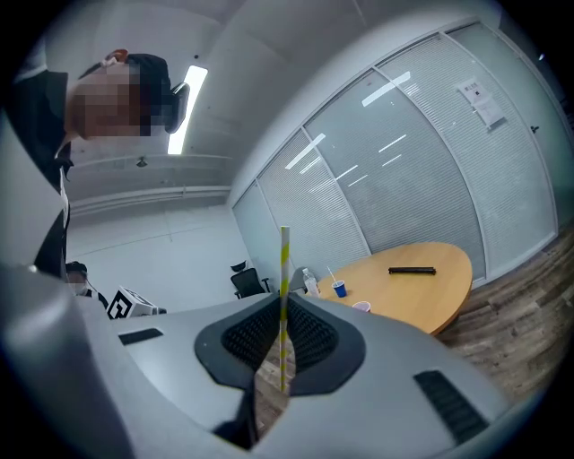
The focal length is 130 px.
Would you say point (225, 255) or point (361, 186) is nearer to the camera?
point (361, 186)

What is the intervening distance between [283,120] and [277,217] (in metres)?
1.426

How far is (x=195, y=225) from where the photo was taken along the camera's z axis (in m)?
2.504

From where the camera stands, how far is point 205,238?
2.544m

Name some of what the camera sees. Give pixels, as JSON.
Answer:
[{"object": "yellow-and-white striped straw", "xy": [284, 269]}]

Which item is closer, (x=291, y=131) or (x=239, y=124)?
(x=291, y=131)

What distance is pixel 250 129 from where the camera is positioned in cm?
206.7

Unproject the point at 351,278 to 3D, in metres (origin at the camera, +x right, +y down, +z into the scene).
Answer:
(0.450, 0.369, 0.879)

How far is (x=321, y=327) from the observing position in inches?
2.58

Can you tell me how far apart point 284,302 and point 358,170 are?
1.439 meters

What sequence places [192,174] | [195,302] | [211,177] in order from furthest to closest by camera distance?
[211,177] → [192,174] → [195,302]

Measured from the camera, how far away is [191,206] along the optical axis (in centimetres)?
256.5

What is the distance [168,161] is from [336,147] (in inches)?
112.56

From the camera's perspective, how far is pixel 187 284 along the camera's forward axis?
2.058m

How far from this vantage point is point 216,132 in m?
1.947

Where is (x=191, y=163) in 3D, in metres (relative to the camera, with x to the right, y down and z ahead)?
(-1.939, -1.271, 2.245)

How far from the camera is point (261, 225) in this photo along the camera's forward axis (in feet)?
7.771

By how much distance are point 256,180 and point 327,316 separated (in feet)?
7.820
